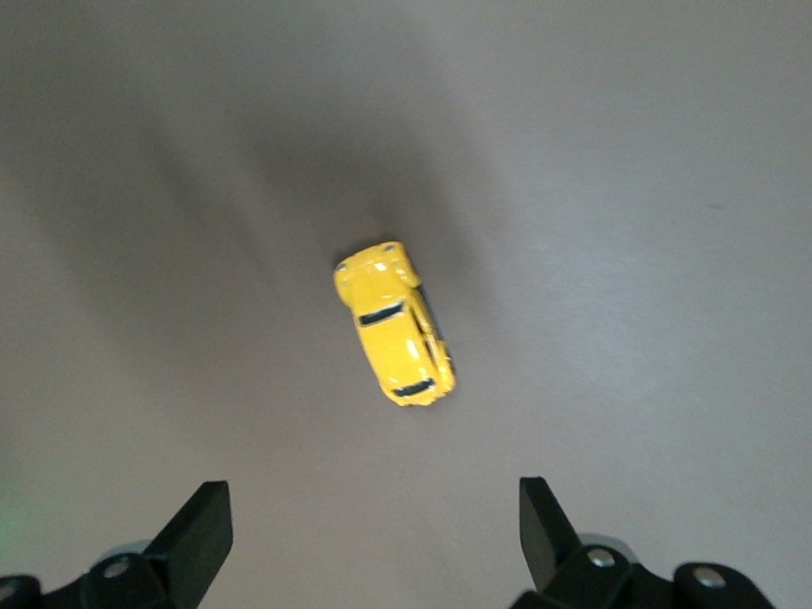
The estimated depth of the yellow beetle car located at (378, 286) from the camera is twenty-eight centimetres.
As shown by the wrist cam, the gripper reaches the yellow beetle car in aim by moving up.
